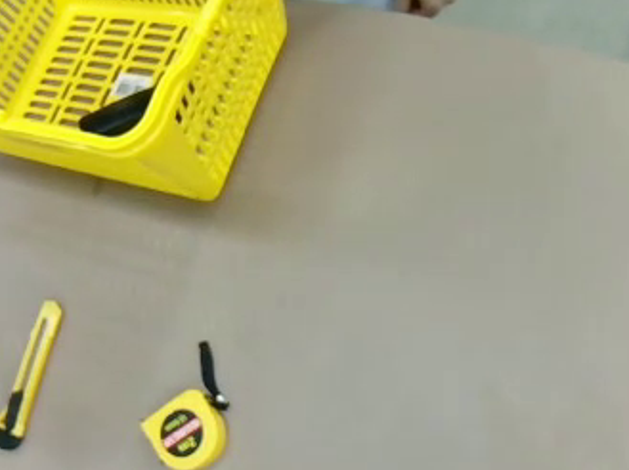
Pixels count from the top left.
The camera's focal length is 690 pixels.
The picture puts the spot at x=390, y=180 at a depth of 23.0 inches.
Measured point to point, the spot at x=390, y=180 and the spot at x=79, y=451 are 14.2 inches apart.
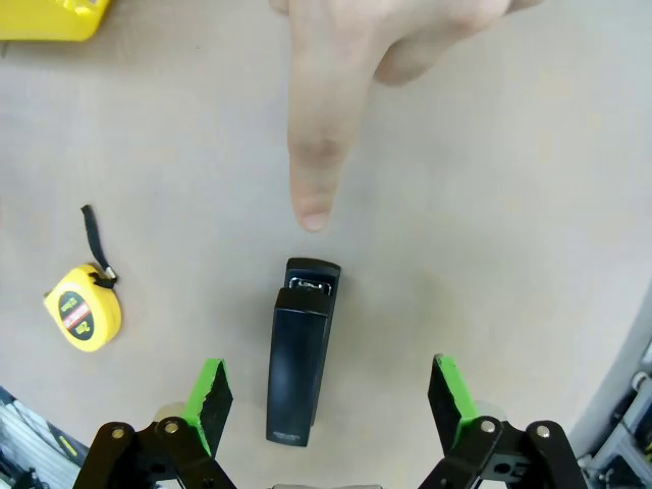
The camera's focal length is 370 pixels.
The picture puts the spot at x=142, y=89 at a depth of 8.2 inches.
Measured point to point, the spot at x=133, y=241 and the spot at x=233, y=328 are 3.6 inches apart.
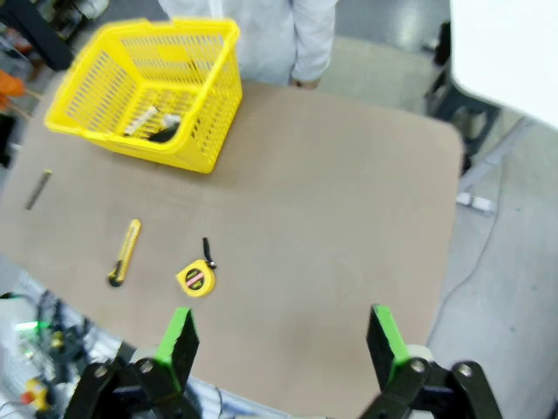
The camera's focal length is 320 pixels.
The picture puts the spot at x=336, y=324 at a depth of 19.7 inches.
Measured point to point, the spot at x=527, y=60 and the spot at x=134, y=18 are 105.1 inches apart.
